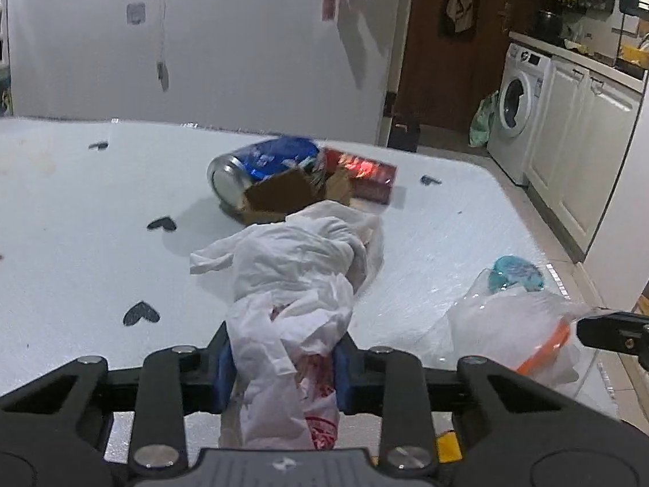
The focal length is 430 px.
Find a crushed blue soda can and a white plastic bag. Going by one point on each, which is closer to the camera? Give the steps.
Crushed blue soda can: at (231, 173), depth ≈ 36.4 cm
White plastic bag: at (298, 272), depth ≈ 14.8 cm
Comparison: 14.8 < 36.4
Answer: white plastic bag
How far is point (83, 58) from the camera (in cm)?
107.2
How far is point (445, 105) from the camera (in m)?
2.987
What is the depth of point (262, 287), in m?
0.144
